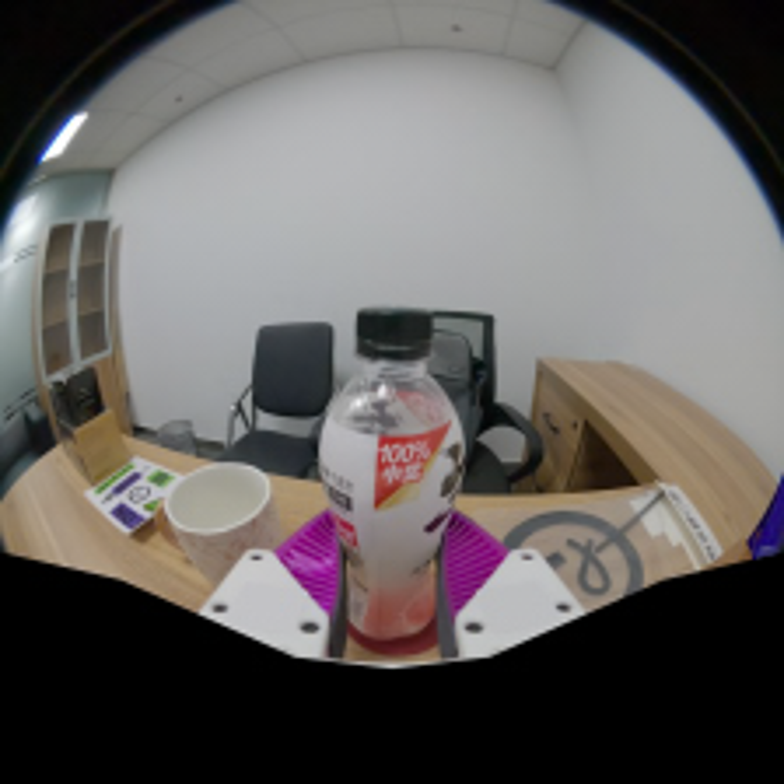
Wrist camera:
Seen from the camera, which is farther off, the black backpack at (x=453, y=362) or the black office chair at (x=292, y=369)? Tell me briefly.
The black office chair is deeper.
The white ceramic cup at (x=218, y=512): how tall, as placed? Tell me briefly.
Its top is 8.9 cm up.
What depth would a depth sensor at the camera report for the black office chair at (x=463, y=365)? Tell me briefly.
It's 87.2 cm away.
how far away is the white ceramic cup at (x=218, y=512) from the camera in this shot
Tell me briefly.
22.1 cm, roughly.
